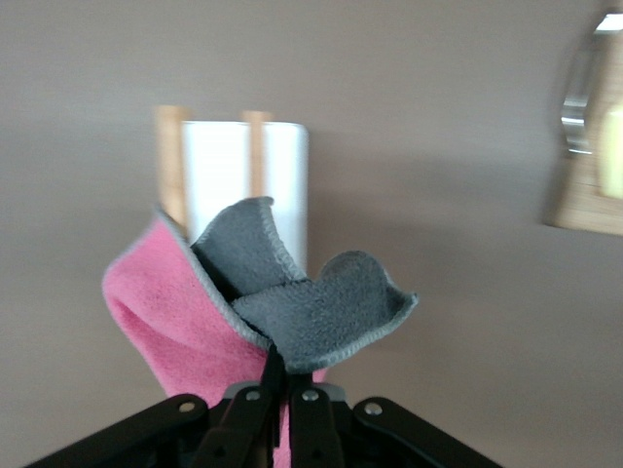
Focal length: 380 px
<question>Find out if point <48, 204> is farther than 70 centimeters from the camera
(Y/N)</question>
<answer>N</answer>
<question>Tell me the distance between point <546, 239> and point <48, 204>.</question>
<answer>Around 44.7 centimeters.</answer>
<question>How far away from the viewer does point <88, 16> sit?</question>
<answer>The camera is 29.1 centimeters from point <88, 16>.</answer>
